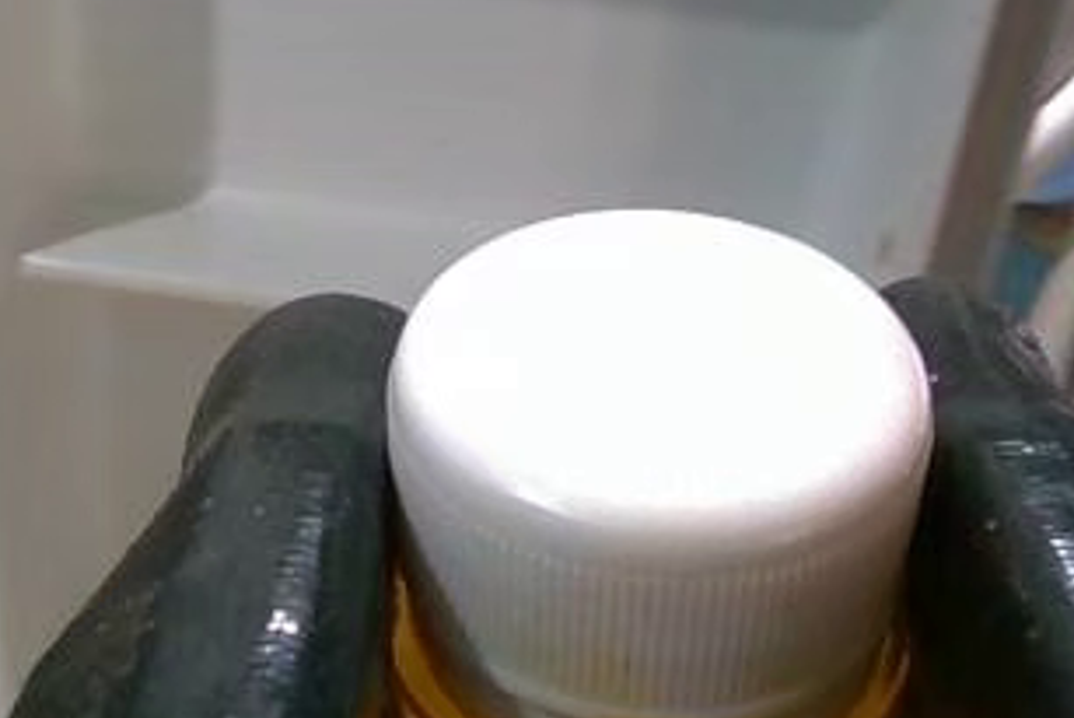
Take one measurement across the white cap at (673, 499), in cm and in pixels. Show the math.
True size: about 2.5 cm
Opposite edges: (400, 499), (914, 499)
Apparent size = 914 - 400 = 514 px
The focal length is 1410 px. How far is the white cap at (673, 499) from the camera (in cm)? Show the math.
Distance from the camera = focal length * true size / apparent size = 1410 * 2.5 / 514 = 6.9 cm
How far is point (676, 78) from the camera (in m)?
0.518
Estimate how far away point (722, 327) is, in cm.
7.5
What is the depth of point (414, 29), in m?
0.527
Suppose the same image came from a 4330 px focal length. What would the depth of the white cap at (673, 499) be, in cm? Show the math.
Distance from the camera = focal length * true size / apparent size = 4330 * 2.5 / 514 = 21.1 cm
